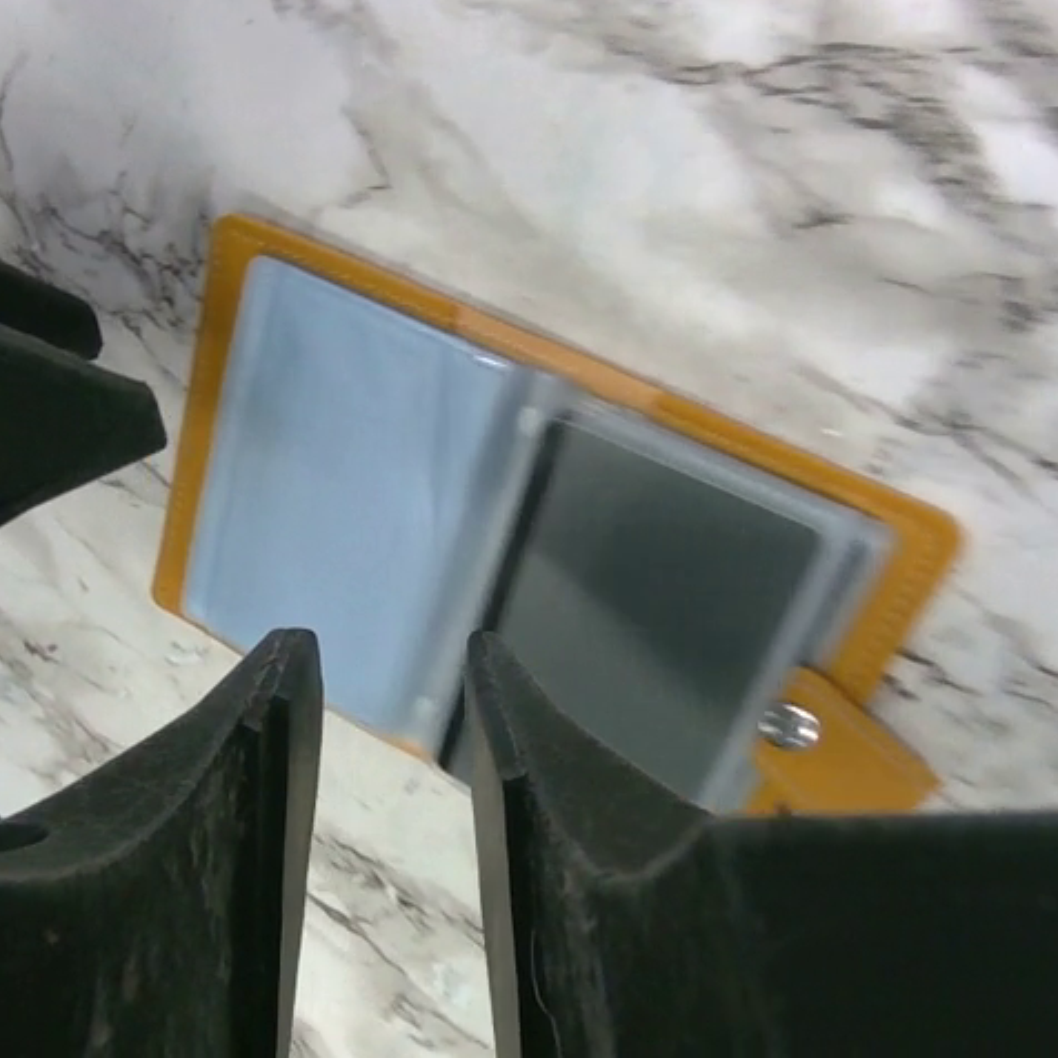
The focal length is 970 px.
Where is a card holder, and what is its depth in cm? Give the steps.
Location: (447, 481)
Edges: (185, 419), (860, 706)
Size in pixels = sqrt((860 - 185)^2 + (706 - 419)^2) = 733 px
Real size ≈ 15.5 cm
Distance = focal length * real size / size in pixels = 970 * 15.5 / 733 = 20.5 cm
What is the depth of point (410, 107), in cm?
18.7
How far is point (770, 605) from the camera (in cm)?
17.0
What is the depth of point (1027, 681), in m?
0.166
